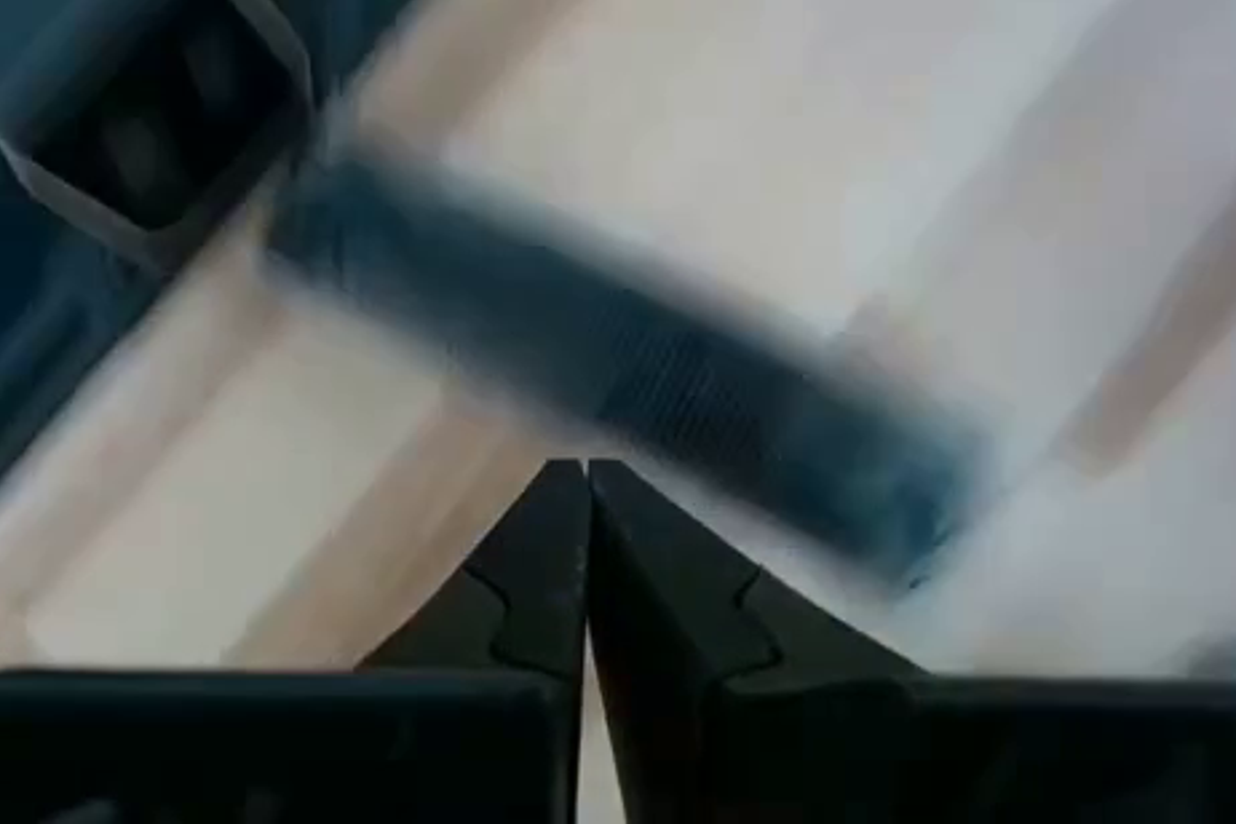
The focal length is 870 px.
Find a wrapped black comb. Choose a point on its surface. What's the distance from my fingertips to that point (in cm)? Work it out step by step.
Where the fingertips would meet: at (586, 493), depth ≈ 10.9 cm
Wrapped black comb: at (624, 362), depth ≈ 14.6 cm
Ahead = object depth - fingertip depth = 14.6 - 10.9 = 3.7 cm
Right of the fingertips ≈ 1.0 cm
Down from the fingertips ≈ -1.6 cm
Total distance = sqrt(ahead^2 + right^2 + down^2) = sqrt(3.7^2 + 1.0^2 + (-1.6)^2) = 4.2 cm
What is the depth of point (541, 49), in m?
0.163
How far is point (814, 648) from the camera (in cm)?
6.1
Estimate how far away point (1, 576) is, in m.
0.160
